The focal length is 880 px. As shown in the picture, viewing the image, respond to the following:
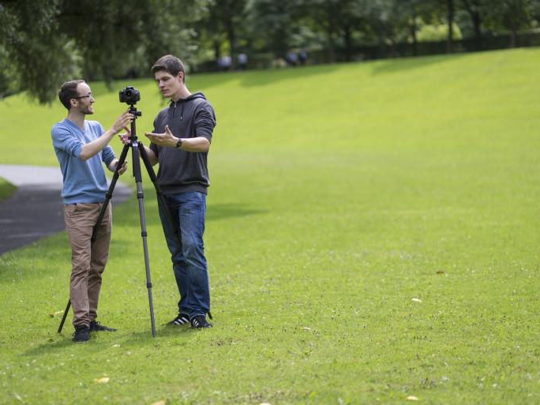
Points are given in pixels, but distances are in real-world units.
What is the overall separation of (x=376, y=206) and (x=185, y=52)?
689 centimetres

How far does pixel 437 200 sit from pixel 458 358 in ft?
42.6

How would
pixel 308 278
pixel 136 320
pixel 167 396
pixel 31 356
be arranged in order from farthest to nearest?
pixel 308 278 > pixel 136 320 > pixel 31 356 > pixel 167 396

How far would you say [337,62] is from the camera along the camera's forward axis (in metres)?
73.7

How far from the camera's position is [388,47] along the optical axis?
71965 mm

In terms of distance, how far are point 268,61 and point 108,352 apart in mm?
71172

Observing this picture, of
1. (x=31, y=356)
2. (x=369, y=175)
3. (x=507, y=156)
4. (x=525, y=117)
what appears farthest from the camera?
(x=525, y=117)

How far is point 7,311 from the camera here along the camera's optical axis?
8.58 metres

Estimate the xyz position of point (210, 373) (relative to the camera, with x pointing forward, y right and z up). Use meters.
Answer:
(6.04, -0.41, -1.18)

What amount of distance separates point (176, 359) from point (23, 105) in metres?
58.4

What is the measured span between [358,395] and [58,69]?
62.6ft

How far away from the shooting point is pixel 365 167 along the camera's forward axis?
2931 centimetres

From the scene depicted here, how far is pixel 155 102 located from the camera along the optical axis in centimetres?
5803

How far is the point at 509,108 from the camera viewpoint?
144 feet

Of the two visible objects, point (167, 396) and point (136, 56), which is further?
point (136, 56)

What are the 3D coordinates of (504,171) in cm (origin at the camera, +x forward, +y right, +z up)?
(2581, 687, 90)

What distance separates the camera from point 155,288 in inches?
389

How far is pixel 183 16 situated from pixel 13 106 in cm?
4277

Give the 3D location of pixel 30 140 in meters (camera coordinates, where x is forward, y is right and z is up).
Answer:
(49.94, -13.64, 3.55)

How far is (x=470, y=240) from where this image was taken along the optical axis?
13.1 meters

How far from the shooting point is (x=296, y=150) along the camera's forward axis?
131ft

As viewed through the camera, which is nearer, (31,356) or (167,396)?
(167,396)

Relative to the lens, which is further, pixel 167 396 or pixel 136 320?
pixel 136 320
